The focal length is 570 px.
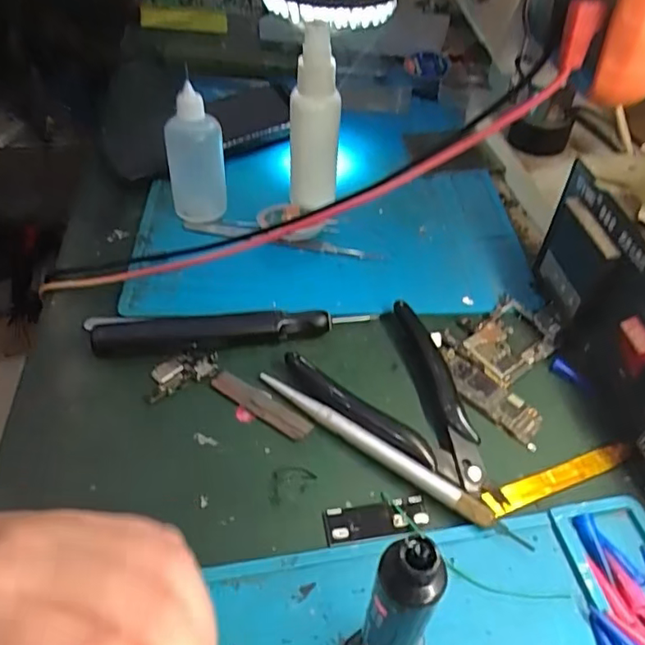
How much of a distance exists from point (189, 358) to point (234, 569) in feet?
0.380

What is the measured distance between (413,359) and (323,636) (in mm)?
146

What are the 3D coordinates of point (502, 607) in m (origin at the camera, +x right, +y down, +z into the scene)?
(0.069, 0.110, 0.219)

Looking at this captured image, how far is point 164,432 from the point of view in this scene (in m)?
0.273

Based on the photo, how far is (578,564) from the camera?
226 millimetres

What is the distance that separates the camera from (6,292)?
1241mm

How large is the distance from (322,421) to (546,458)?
107mm

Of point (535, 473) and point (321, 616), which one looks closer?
point (321, 616)

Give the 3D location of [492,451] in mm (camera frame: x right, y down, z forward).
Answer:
(79, 60, 265)

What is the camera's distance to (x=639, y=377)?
0.249m

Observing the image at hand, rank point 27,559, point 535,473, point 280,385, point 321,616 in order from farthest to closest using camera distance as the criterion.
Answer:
point 280,385 → point 535,473 → point 321,616 → point 27,559

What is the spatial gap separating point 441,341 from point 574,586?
0.133 m

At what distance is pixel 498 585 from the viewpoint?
0.225 m

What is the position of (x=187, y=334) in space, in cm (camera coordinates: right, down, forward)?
(-7.2, 0.6, 30.2)

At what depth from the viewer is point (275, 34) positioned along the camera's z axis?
1.837ft

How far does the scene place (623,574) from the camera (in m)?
0.221

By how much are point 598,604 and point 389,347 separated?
0.150 meters

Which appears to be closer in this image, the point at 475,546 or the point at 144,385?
the point at 475,546

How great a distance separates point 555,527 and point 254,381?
0.507 feet

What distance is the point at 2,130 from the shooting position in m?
0.940

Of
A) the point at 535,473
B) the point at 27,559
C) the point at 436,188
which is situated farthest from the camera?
the point at 436,188

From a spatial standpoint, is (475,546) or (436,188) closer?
(475,546)

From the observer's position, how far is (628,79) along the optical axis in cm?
21.9
